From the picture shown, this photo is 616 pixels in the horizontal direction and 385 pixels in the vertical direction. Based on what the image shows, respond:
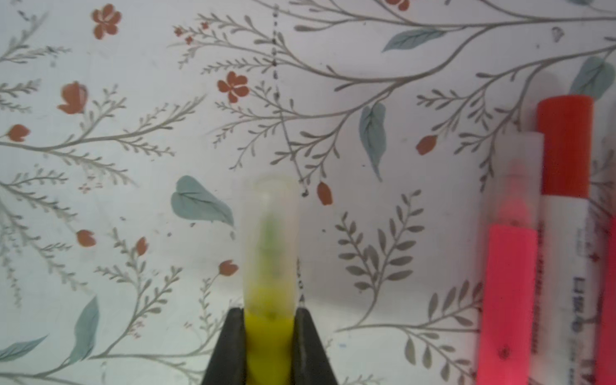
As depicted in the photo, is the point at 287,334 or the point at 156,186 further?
the point at 156,186

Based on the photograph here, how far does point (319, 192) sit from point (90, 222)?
110mm

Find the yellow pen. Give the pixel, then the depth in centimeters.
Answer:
(269,359), 7.8 centimeters

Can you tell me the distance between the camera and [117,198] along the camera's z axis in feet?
0.402

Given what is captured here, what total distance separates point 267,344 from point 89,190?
0.110m

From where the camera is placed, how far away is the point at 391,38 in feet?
0.433

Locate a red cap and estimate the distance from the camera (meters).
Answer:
(565, 148), 0.122 meters

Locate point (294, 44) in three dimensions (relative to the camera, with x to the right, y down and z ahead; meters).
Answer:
(-0.007, -0.067, 0.129)

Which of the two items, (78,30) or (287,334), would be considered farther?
(78,30)

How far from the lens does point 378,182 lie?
132mm

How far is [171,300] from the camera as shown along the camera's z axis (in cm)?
12.5

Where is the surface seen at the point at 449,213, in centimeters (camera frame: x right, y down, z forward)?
(6.1, 0.8, 13.4)

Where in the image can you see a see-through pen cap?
(269, 234)

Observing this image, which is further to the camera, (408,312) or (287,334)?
(408,312)

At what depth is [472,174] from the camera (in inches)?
5.29

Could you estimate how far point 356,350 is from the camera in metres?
0.131

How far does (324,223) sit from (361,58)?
7.4cm

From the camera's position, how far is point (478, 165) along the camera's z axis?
0.442ft

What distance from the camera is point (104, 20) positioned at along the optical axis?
121 millimetres

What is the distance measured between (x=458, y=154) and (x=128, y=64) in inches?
6.34
